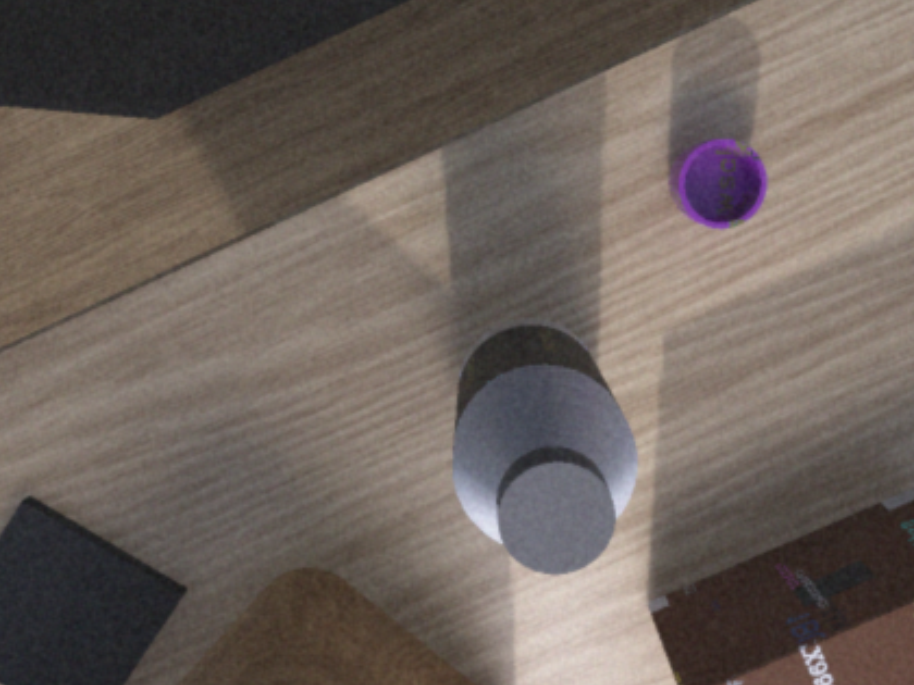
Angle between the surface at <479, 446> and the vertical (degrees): 28
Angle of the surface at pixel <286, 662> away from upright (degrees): 0
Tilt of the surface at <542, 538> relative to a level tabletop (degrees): 0
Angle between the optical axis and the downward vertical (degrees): 12
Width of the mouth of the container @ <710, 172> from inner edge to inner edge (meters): 0.028
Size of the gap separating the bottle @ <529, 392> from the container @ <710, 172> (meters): 0.061
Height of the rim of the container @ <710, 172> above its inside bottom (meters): 0.019
